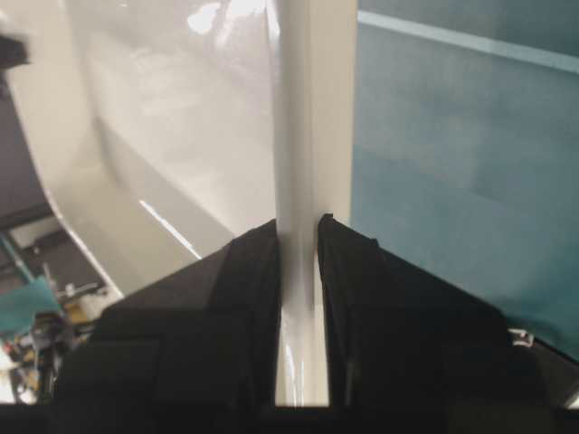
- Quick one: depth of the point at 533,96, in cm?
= 53.7
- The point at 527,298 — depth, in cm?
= 62.5
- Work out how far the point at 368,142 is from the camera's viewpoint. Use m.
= 0.737
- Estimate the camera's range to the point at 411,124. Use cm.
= 66.9
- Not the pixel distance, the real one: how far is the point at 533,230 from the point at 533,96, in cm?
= 13.3
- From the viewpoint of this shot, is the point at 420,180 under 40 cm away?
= Nope
